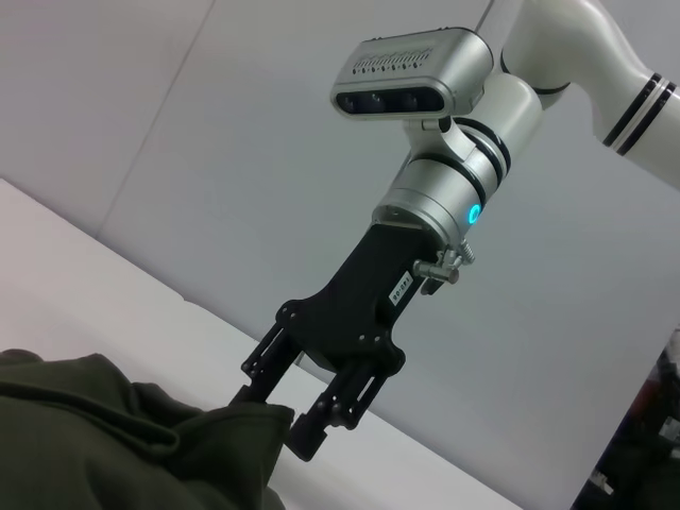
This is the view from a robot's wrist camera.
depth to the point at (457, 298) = 87.1 centimetres.
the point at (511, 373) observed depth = 84.9 centimetres.
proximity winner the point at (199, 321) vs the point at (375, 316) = The point at (375, 316).
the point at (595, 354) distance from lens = 82.1 centimetres.
